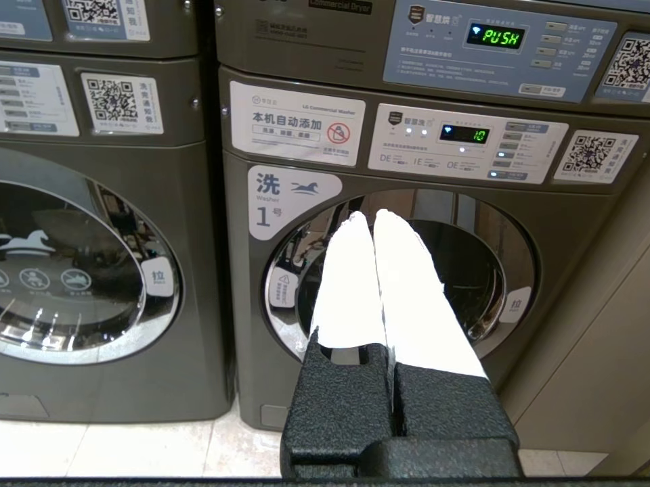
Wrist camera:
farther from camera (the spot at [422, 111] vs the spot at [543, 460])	The spot at [543, 460].
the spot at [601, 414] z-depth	45.0 inches.
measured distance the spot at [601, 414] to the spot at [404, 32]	44.5 inches.
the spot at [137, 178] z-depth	28.3 inches.
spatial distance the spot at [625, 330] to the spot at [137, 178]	39.9 inches.
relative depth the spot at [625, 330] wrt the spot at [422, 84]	13.3 inches.
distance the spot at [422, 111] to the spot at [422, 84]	1.5 inches.
